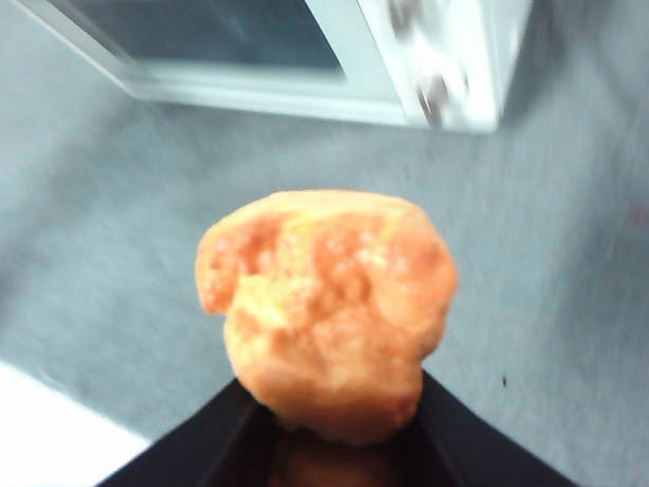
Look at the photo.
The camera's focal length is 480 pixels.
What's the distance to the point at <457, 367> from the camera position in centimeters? 31.2
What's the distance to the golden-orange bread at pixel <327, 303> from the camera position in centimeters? 7.9
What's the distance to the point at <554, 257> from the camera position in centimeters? 31.2
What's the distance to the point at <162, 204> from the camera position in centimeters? 45.7
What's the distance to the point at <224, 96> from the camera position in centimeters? 43.7
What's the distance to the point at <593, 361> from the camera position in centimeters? 28.5
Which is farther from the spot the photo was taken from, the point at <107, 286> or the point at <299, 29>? point at <107, 286>
